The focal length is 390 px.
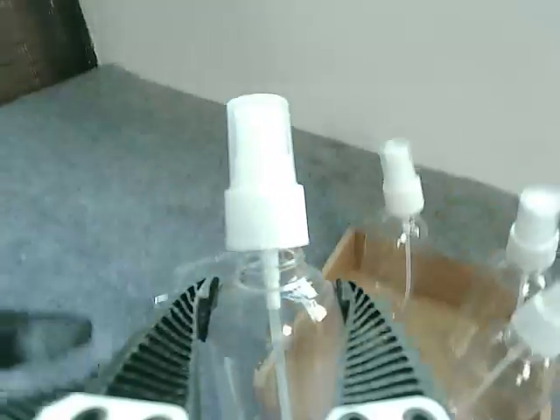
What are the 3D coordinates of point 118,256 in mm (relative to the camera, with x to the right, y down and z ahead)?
(-157, 43, 364)

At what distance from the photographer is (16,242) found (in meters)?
0.38

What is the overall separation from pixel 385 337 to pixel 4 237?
413 mm

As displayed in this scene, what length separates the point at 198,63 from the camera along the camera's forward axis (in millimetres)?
561

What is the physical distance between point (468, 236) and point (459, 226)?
0.01 m

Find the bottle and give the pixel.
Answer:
(262, 336)

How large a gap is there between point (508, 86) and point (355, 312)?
13.63 inches

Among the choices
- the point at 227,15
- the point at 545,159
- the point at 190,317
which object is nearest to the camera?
the point at 190,317

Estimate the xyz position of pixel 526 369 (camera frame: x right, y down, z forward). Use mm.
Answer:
(114, 77, 190)

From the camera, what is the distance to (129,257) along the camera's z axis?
0.36 m

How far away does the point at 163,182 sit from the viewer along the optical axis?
0.44 meters

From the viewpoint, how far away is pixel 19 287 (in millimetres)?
339

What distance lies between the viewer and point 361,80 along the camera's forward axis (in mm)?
441

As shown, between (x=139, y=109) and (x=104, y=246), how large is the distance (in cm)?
26.4

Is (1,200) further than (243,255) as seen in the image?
Yes

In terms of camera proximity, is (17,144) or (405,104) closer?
(405,104)

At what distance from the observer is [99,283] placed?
1.121 feet

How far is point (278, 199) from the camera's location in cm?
11.4
